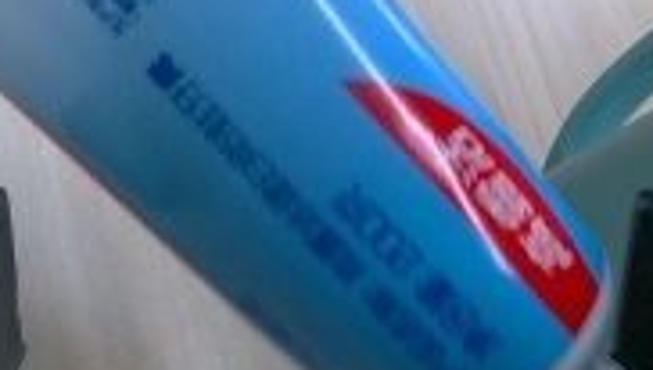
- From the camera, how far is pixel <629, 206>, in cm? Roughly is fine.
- roughly 17 centimetres
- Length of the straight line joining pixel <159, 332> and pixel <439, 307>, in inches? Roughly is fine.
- roughly 4 inches
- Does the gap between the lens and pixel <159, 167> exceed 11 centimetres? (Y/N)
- N
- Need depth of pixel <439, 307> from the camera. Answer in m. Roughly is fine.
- roughly 0.08 metres
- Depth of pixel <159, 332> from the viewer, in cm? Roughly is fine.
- roughly 17 centimetres
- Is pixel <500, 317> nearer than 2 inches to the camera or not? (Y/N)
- N
